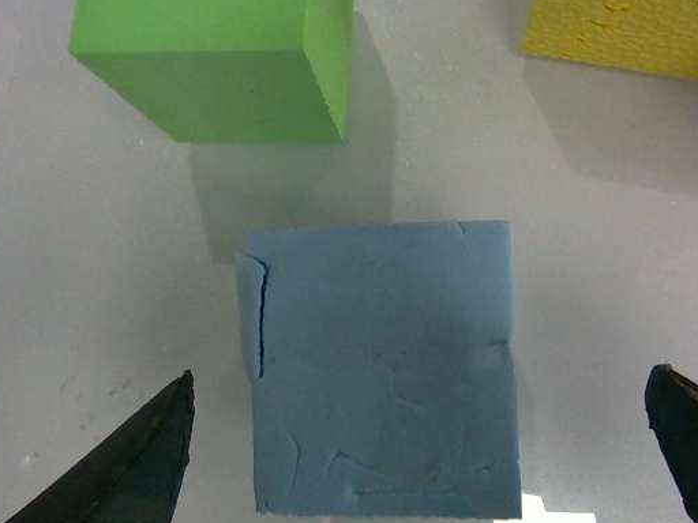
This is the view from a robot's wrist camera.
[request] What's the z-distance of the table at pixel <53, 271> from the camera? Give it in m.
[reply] Looks like 0.20 m.
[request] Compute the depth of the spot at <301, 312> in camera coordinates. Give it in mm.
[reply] 116 mm, roughly.
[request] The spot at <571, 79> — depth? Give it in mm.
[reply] 187 mm from the camera.
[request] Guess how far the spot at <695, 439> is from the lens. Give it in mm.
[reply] Estimated at 86 mm.
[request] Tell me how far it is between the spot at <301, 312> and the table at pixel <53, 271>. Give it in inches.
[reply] ~5 in
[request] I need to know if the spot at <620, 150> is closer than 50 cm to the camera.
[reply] yep
